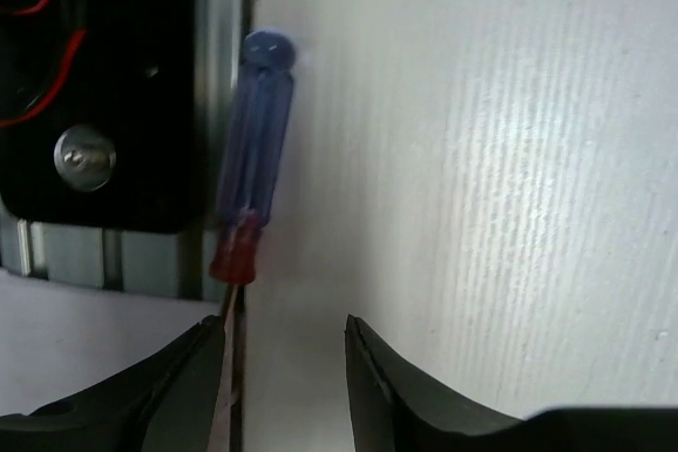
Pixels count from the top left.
Query: In this image, is the screw narrower than 0.9 cm? (Y/N)
Result: N
Query: What is the true 3D distance from the blue-red screwdriver at [256, 141] to the screw at [86, 159]?
Result: about 5.5 cm
